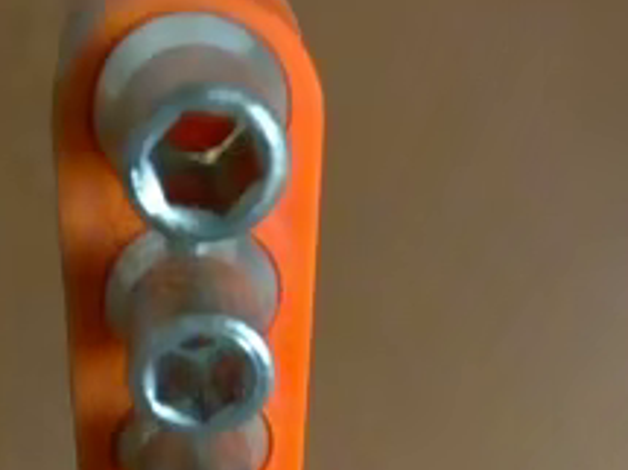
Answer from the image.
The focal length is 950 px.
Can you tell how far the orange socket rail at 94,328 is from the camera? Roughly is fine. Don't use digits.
Seventy-one millimetres.
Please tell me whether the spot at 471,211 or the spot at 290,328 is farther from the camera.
The spot at 471,211.
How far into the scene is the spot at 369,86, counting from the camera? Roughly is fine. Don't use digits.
Two hundred seventy-five millimetres.
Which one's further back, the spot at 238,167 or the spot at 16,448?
The spot at 16,448.
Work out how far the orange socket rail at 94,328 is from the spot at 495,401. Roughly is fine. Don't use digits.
Two hundred twenty millimetres.
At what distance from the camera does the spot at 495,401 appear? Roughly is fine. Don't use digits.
Two hundred seventy-six millimetres.
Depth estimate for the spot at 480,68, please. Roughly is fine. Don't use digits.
Two hundred seventy-four millimetres.
